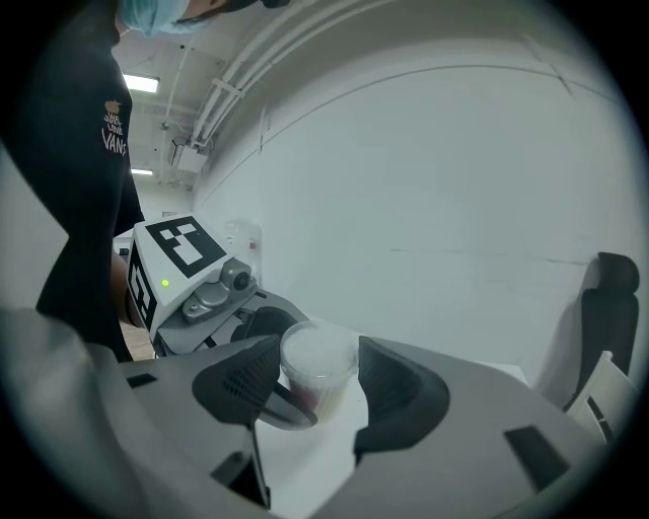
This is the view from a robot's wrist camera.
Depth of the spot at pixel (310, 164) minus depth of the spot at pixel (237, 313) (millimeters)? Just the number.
792
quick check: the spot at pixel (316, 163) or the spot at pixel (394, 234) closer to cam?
spot at pixel (394, 234)
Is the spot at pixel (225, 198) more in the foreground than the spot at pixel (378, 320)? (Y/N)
N
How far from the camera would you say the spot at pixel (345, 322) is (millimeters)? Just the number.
834
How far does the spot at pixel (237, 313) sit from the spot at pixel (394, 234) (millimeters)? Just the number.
687
